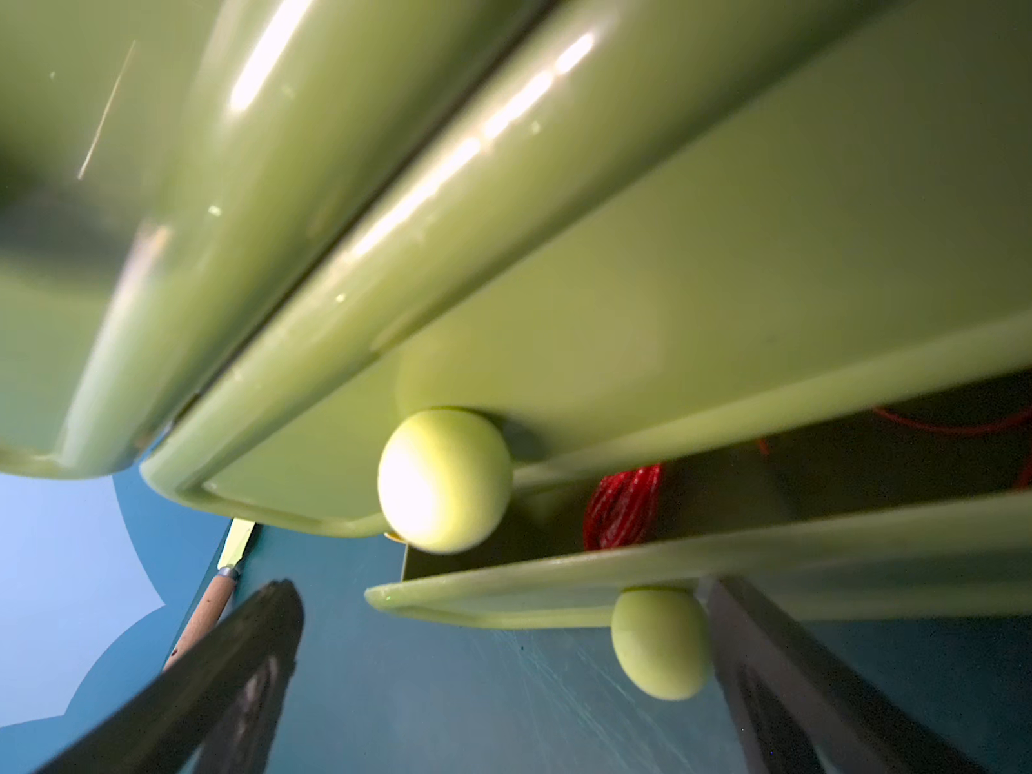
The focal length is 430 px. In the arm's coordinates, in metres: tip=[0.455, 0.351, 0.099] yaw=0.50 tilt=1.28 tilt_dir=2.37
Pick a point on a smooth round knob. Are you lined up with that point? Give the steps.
Smooth round knob: at (660, 643)
Where the gripper would land if it went straight down: (670, 664)
Error right in the picture: about 0.022 m (measured parallel to the ground, though from here the point appears left of the landing spot)
Error up in the picture: about -0.003 m
Picture right, in the arm's axes = (cos(yaw), sin(yaw)) = (cos(0.50), sin(0.50)) = (0.878, 0.479)
Picture up, in the arm's axes = (-sin(yaw), cos(yaw)) = (-0.479, 0.878)
Move = error right * picture right + error up * picture up = 0.022 * (0.878, 0.479) + (-0.003) * (-0.479, 0.878) = (0.021, 0.008) m
New position = tip + move = (0.455, 0.351) + (0.021, 0.008) = (0.476, 0.359) m
Length of the move = sqrt(0.021^2 + 0.008^2) = 0.022 m
Lined up (within 0.02 m)? 0.022 >= 0.02, so no
